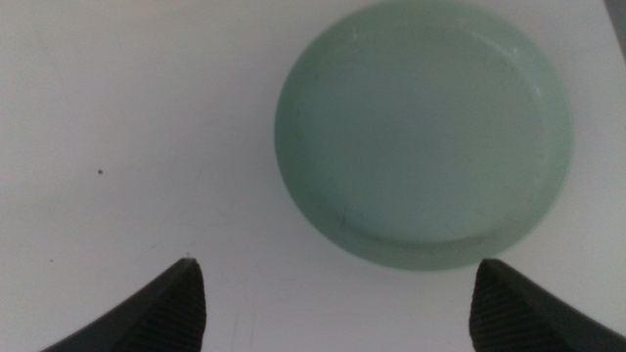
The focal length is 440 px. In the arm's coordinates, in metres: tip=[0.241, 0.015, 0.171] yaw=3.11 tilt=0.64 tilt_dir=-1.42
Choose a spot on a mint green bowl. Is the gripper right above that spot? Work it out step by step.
Mint green bowl: pixel (423, 132)
Going straight down, the gripper lands at: (359, 297)
Offset right in the image ≈ 0.046 m
Offset up in the image ≈ 0.107 m
Image right, in the arm's axes = (cos(yaw), sin(yaw)) = (cos(3.11), sin(3.11)) = (-1.000, 0.032)
Image up, in the arm's axes = (-sin(yaw), cos(yaw)) = (-0.032, -1.000)
Move = offset right · image right + offset up · image up = 0.046 · (-1.000, 0.032) + 0.107 · (-0.032, -1.000) = (-0.049, -0.106) m
New position = tip + move = (0.241, 0.015) + (-0.049, -0.106) = (0.192, -0.091) m
Length of the move = √((-0.049)² + (-0.106)²) = 0.117 m
Lined up (within 0.02 m)? 0.117 ≥ 0.02, so no
